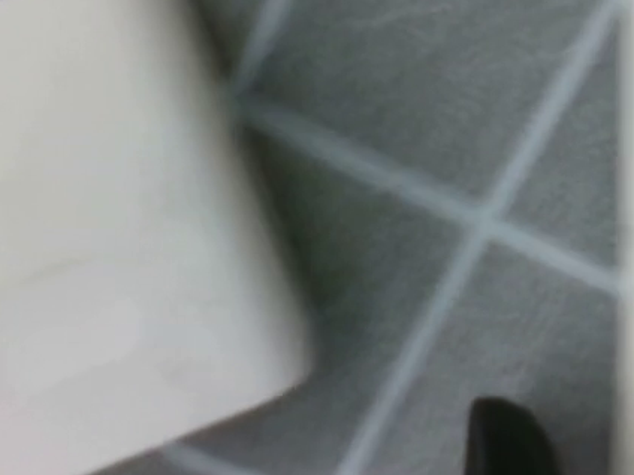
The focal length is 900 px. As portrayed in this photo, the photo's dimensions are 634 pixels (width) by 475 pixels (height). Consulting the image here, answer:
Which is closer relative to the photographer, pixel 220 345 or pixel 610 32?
pixel 220 345

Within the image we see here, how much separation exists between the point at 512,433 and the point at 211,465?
0.148 feet

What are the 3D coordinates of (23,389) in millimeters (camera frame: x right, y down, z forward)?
(-32, 16, 97)

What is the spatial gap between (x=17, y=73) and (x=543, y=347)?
0.254 feet

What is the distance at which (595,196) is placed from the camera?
0.122 meters

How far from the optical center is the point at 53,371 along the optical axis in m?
0.096

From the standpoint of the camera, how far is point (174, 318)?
0.314ft

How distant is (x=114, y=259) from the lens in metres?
0.094

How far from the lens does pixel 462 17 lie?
0.117m

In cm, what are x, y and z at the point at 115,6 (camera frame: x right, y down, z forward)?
(-2.0, -2.3, 9.0)

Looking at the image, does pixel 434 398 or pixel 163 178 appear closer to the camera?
pixel 163 178

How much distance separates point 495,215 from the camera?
12.2 centimetres

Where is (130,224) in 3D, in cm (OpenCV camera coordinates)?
(-1.9, -0.1, 9.4)

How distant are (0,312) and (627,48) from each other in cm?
8.3

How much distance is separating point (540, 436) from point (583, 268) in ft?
0.098

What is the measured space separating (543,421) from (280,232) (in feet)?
0.149

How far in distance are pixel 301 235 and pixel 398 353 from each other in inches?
0.84

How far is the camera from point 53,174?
0.093 meters

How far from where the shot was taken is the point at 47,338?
9.6 cm

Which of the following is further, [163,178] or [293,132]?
[293,132]

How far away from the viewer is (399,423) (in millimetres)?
128
